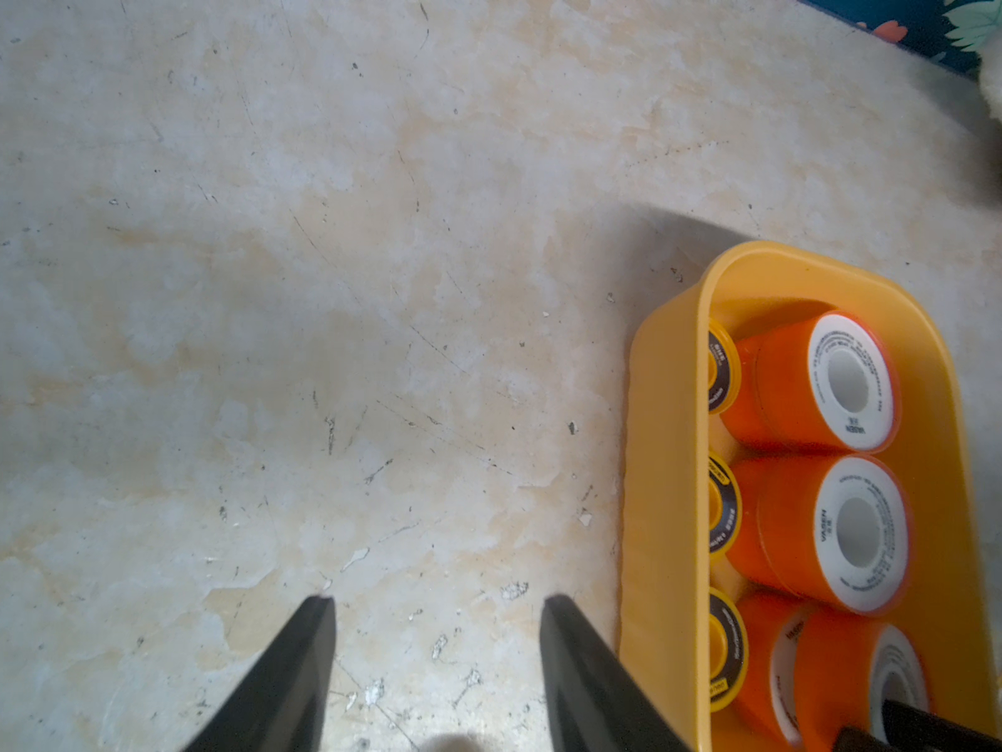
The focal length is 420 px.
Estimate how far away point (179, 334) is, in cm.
19.3
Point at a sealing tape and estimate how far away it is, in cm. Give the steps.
Location: (851, 384)
Edges: (810, 449), (813, 317)
Size in the image = sqrt((813 - 810)^2 + (449 - 317)^2) = 132 px
Actual size ≈ 6.4 cm
Distance = focal length * actual size / size in the image = 420 * 6.4 / 132 = 20.4 cm
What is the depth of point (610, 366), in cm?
24.6
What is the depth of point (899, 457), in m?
0.23
